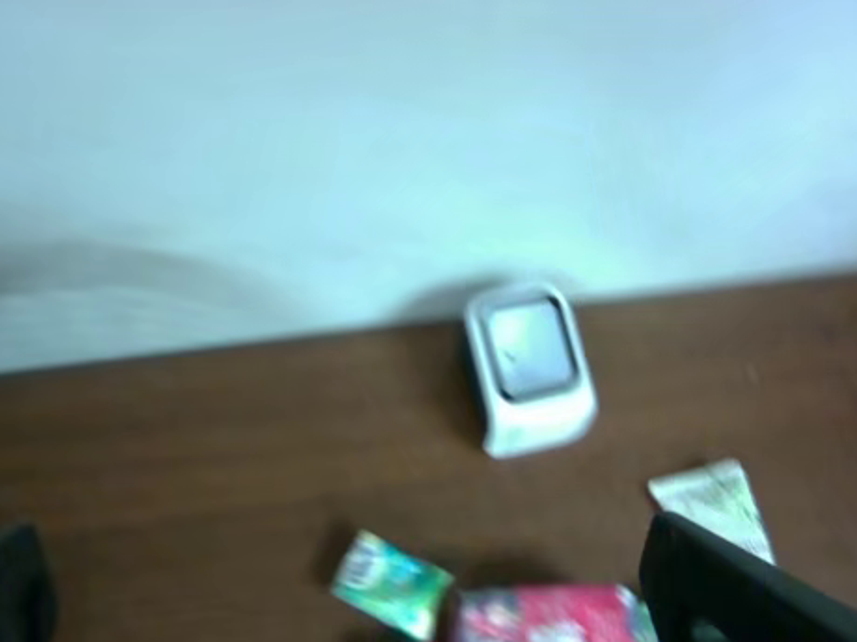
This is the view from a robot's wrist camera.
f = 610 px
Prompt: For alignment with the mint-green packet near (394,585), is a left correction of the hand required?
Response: no

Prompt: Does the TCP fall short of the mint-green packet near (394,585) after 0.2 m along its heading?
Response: yes

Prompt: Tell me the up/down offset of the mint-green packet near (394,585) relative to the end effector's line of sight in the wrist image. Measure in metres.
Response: 0.289 m down

